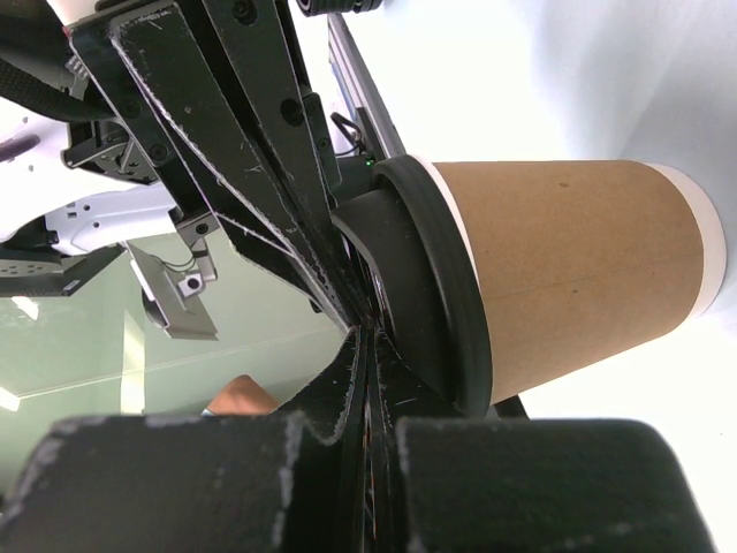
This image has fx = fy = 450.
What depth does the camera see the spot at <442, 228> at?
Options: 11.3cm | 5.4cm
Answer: 11.3cm
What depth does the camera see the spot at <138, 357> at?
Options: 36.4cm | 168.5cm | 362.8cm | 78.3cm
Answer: 168.5cm
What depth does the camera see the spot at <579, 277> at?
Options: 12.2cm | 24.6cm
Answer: 12.2cm
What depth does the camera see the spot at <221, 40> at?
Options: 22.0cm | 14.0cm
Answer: 14.0cm
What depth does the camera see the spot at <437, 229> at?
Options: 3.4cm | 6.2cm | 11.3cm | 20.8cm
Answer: 11.3cm
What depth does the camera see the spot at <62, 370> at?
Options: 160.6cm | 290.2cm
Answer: 160.6cm
